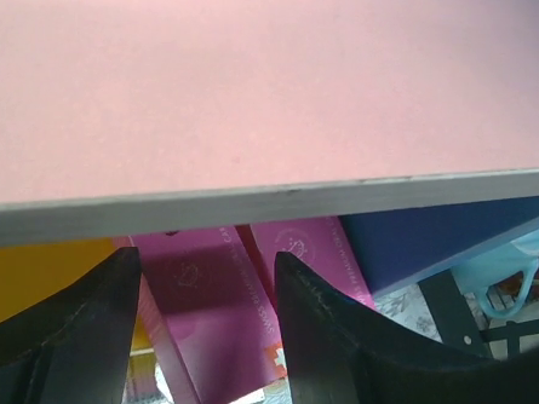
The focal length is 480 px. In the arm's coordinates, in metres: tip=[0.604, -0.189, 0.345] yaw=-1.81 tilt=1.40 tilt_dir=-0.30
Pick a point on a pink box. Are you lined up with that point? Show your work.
Pink box: pixel (210, 319)
Where the gripper would land if it went straight down: (205, 260)
Error right in the image ~ 0.004 m
Error up in the image ~ -0.017 m
Image right, in the arm's axes = (cos(yaw), sin(yaw)) = (cos(-1.81), sin(-1.81)) = (-0.237, -0.972)
Image up, in the arm's axes = (-sin(yaw), cos(yaw)) = (0.972, -0.237)
Move = error right * image right + error up * image up = 0.004 * (-0.237, -0.972) + (-0.017) * (0.972, -0.237) = (-0.017, 0.000) m
New position = tip + move = (0.604, -0.189) + (-0.017, 0.000) = (0.587, -0.189) m
Distance to move = sqrt((-0.017)**2 + 0.000**2) = 0.017 m
Lined up (within 0.02 m)? 0.017 < 0.02, so yes
